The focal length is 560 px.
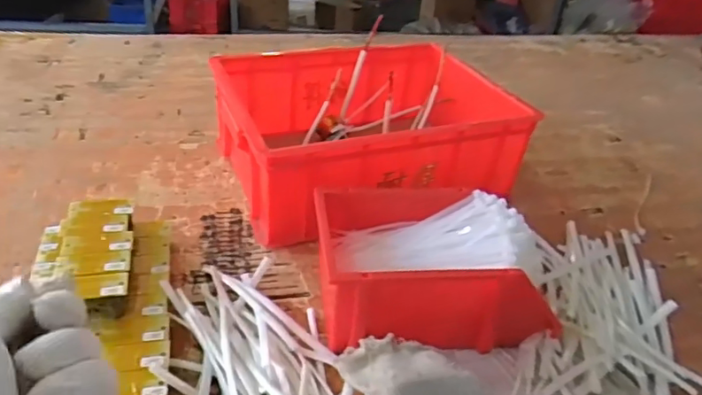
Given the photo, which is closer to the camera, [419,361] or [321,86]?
[419,361]

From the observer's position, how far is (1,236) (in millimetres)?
681

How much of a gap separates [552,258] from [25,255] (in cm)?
66.5

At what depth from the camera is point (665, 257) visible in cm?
82.5

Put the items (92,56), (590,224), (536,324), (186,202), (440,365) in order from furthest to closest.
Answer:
(92,56)
(590,224)
(186,202)
(536,324)
(440,365)

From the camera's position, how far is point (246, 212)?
2.568 ft

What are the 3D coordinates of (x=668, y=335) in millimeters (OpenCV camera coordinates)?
(369, 160, 673)

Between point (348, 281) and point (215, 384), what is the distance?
16.0 cm

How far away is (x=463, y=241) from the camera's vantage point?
611mm

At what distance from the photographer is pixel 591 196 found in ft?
3.130

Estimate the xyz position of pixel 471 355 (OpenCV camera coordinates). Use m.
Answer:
(0.128, 0.168, 0.609)

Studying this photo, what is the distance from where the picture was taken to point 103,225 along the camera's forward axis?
619 millimetres

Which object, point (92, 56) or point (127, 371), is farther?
point (92, 56)

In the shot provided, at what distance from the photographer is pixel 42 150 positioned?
859 millimetres

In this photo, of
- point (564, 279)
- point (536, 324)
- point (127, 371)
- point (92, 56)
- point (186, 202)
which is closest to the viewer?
point (127, 371)

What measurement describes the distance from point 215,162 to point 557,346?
55.5 cm

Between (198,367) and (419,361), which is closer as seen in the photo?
(419,361)

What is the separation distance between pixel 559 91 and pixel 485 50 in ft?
0.917

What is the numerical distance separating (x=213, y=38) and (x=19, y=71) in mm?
456

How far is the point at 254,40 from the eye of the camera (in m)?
1.380

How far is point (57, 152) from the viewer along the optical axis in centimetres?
85.7

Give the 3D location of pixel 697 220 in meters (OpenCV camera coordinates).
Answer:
(0.585, 0.038, 0.975)

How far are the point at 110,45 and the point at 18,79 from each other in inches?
9.66
